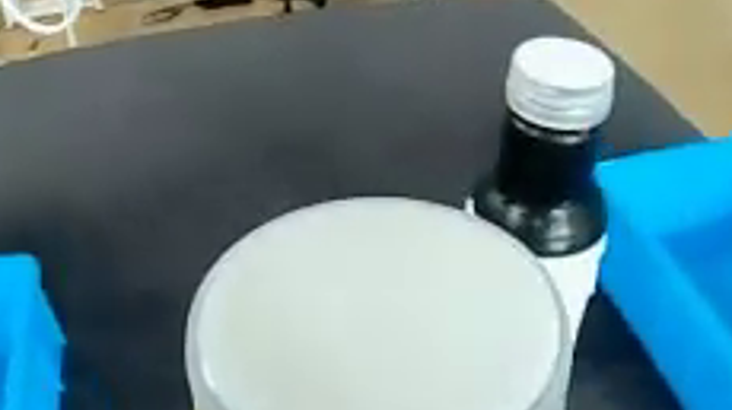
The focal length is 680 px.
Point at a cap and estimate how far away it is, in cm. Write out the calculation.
Location: (564, 77)
Opposite edges: (507, 85), (612, 85)
Size in pixels = 612 − 507 = 105 px
Actual size ≈ 3.9 cm
Depth = focal length × actual size ÷ size in pixels = 680 × 3.9 ÷ 105 = 25.3 cm
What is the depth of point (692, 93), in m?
2.146
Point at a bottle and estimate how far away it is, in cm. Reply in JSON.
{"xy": [536, 195], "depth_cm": 26.3}
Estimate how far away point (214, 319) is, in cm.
7.6
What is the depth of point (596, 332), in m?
0.390
